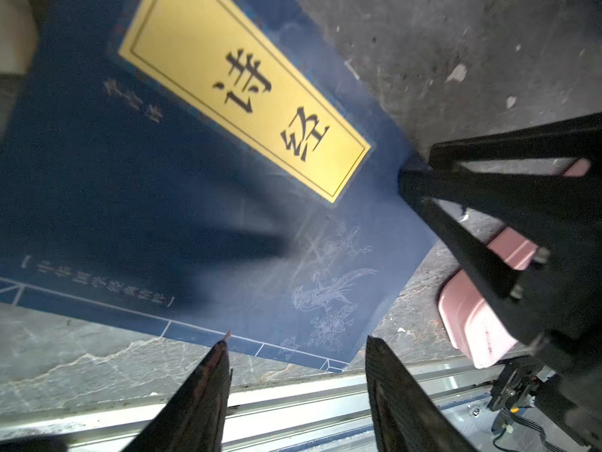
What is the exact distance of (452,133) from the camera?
0.144 m

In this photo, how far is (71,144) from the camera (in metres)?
0.076

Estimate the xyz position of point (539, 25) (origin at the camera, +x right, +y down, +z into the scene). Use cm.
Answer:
(13.7, -10.8, 14.1)

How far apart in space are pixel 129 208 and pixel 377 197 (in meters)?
0.112

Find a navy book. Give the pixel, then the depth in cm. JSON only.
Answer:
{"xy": [135, 176], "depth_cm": 8.7}

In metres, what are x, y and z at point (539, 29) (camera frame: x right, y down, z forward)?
(0.138, -0.106, 0.142)

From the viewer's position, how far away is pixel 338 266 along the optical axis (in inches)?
5.66

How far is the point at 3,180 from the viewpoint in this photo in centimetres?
7.4

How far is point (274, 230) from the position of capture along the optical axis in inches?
4.68

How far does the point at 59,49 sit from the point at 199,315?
0.342ft

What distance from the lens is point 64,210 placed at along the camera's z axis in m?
0.083

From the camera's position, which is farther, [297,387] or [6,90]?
[297,387]

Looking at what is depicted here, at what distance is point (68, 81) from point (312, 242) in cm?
10.5

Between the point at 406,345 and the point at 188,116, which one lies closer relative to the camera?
the point at 188,116

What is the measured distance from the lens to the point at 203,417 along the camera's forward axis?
0.231ft

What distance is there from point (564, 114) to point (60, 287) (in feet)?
1.008

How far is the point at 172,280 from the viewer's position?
0.363 ft

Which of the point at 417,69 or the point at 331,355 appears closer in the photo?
the point at 417,69
